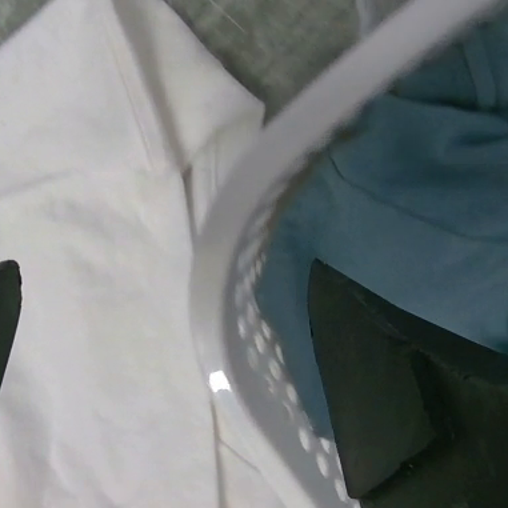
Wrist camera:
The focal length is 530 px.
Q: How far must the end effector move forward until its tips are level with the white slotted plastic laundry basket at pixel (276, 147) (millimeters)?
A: approximately 25 mm
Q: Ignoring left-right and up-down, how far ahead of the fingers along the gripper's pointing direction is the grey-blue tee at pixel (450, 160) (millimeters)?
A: approximately 37 mm
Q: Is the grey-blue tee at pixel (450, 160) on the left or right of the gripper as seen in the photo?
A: right
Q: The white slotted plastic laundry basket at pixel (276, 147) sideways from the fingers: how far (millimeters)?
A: right 32 mm
